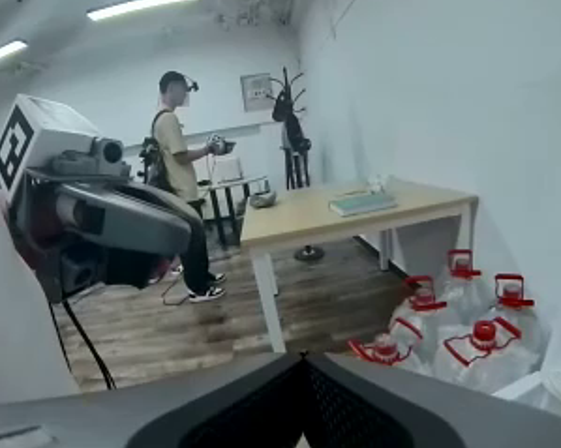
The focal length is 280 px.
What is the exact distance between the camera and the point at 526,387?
519 millimetres

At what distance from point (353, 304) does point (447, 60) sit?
1.485 meters

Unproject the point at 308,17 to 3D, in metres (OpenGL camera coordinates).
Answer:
(0.317, 2.688, -3.173)

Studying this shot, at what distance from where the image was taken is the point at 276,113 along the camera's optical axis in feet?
8.140

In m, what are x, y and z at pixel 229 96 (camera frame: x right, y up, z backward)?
(-0.827, 2.012, -4.248)

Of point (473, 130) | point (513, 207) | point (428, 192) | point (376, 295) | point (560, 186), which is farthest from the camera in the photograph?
point (376, 295)

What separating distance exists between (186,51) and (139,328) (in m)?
4.109

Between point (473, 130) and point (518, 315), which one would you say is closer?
point (518, 315)

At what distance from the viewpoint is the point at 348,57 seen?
7.246ft

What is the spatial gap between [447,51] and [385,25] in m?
0.688

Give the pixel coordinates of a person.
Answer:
(177, 167)

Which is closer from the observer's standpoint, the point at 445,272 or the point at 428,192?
the point at 445,272

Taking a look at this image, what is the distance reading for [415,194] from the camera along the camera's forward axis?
4.119 feet

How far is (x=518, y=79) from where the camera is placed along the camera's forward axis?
707 mm

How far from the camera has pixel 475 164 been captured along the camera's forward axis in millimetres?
1021

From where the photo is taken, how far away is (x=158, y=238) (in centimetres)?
18.6

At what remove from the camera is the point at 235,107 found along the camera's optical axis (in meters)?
4.283

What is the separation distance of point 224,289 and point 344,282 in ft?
3.222
